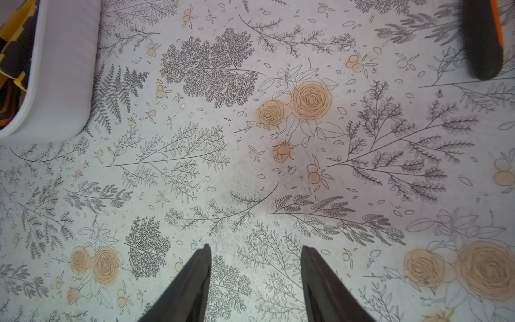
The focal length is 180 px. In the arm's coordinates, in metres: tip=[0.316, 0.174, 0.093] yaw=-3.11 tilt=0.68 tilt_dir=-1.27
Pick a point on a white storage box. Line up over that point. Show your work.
White storage box: at (52, 115)
Spot straight below the gripper: (272, 231)
Error right in the picture ~ -0.243 m
Error up in the picture ~ 0.111 m
Picture right, in the arm's axes = (cos(yaw), sin(yaw)) = (cos(-3.11), sin(-3.11)) = (-1.000, -0.032)
Picture up, in the arm's axes = (-sin(yaw), cos(yaw)) = (0.032, -1.000)
Move = error right * picture right + error up * picture up = -0.243 * (-1.000, -0.032) + 0.111 * (0.032, -1.000) = (0.247, -0.103) m
New position = tip + move = (0.316, 0.174) + (0.247, -0.103) = (0.563, 0.071) m
Distance to move = sqrt(0.247**2 + (-0.103)**2) = 0.268 m
Lined up before moving (within 0.02 m)? 0.268 >= 0.02, so no
